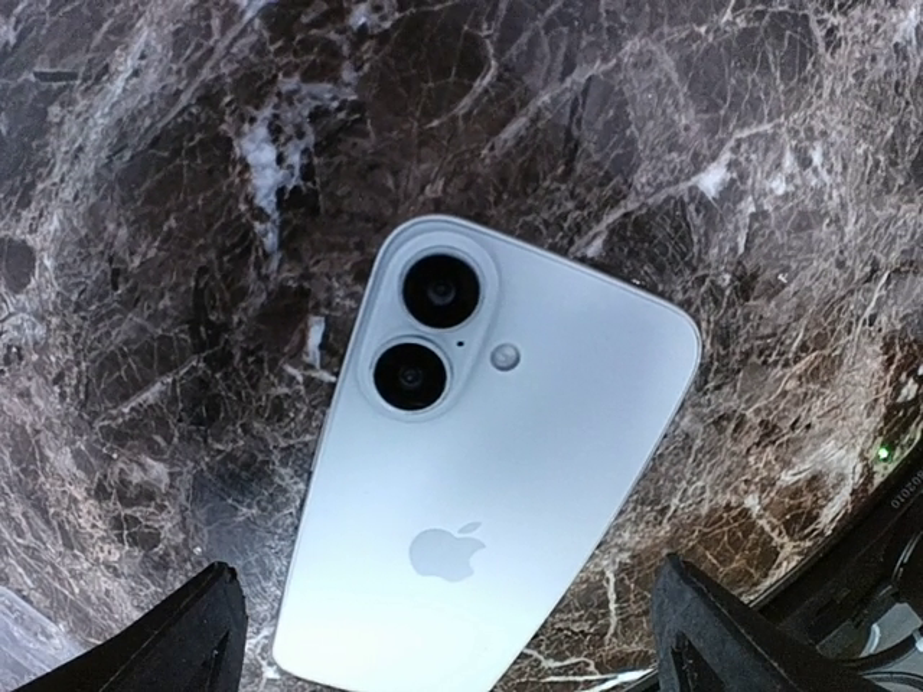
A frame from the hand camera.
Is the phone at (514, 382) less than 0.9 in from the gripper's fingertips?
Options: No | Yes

No

